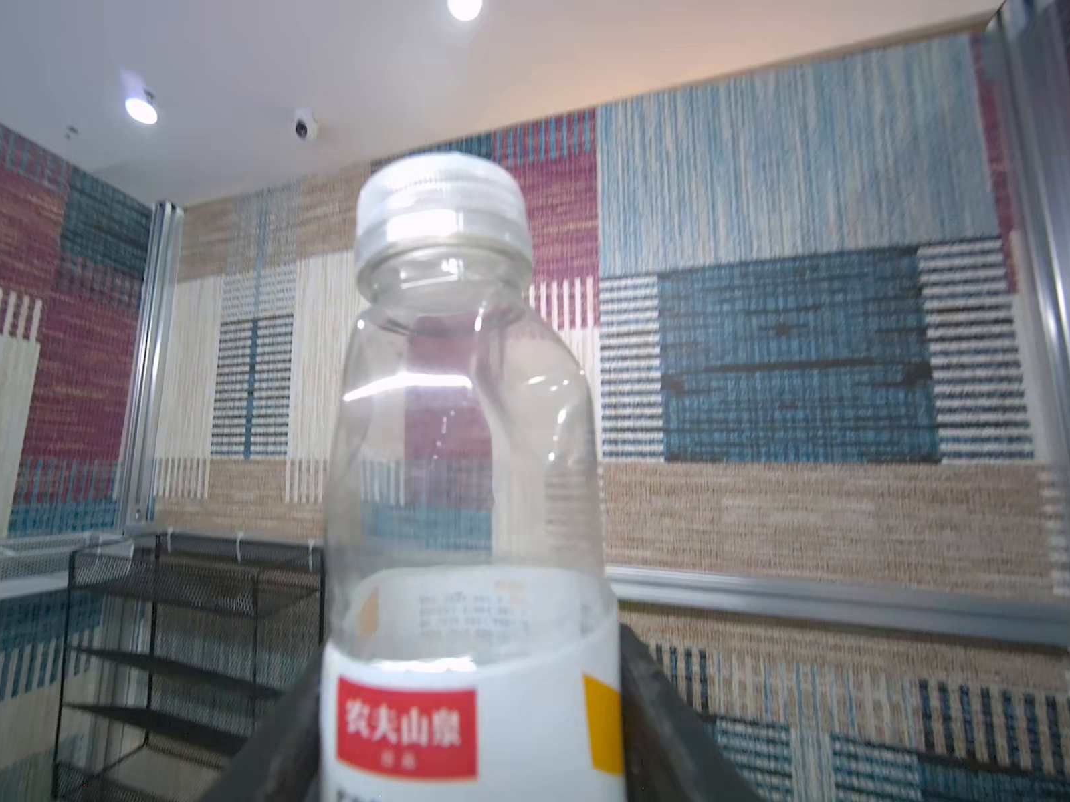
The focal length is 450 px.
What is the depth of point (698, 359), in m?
0.522
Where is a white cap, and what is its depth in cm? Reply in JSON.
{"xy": [437, 198], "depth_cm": 9.2}
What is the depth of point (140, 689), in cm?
71.4
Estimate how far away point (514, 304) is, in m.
0.092
